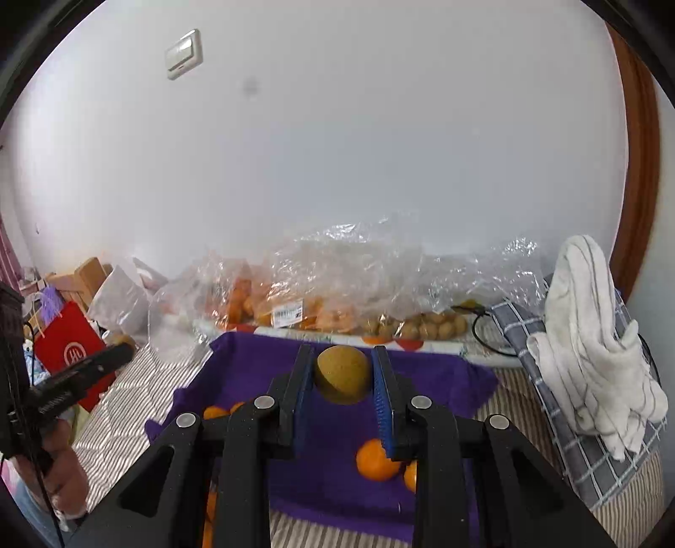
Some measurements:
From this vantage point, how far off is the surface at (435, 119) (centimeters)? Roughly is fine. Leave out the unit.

28

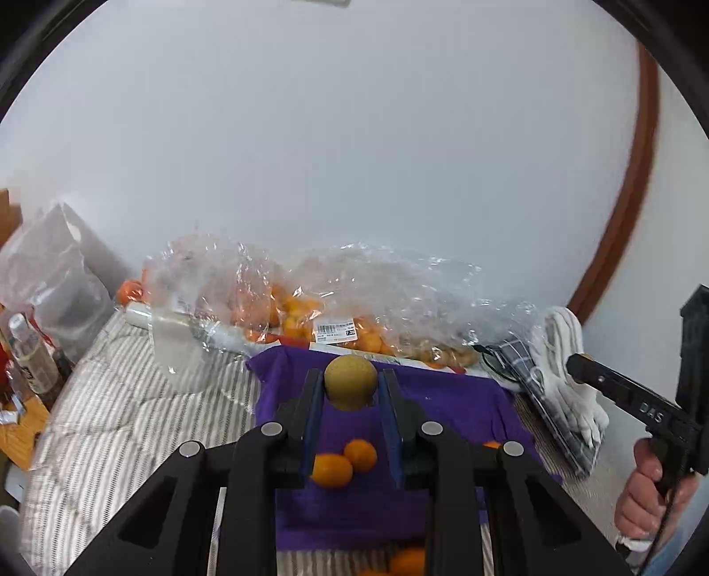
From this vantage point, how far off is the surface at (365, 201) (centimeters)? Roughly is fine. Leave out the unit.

37

